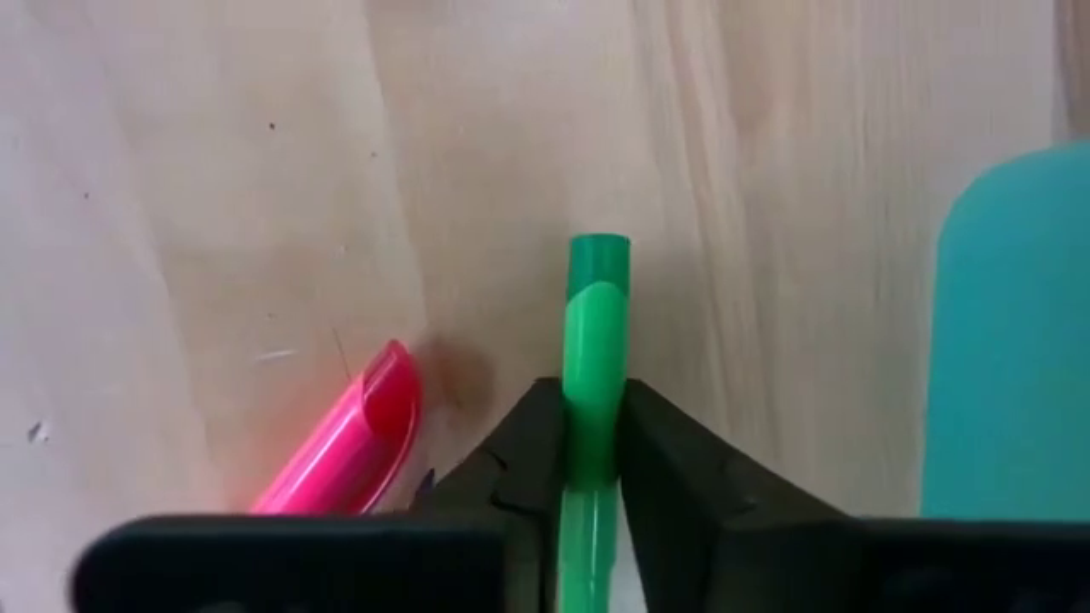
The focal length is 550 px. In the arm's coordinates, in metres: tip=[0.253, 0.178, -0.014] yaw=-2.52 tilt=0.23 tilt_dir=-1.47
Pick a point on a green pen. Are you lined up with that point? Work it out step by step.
Green pen: pixel (595, 366)
Where the gripper would land: (598, 405)
Offset right in the picture ≈ -0.003 m
Offset up in the picture ≈ 0.012 m
Picture right, in the arm's axes = (cos(yaw), sin(yaw)) = (cos(-2.52), sin(-2.52)) = (-0.813, -0.582)
Picture up, in the arm's axes = (-sin(yaw), cos(yaw)) = (0.582, -0.813)
Move = offset right × picture right + offset up × picture up = -0.003 × (-0.813, -0.582) + 0.012 × (0.582, -0.813) = (0.009, -0.008) m
Target = tip + move = (0.253, 0.178) + (0.009, -0.008) = (0.262, 0.170) m
Length of the move = √(0.009² + (-0.008)²) = 0.012 m
Lined up (within 0.02 m)? 0.012 < 0.02, so yes
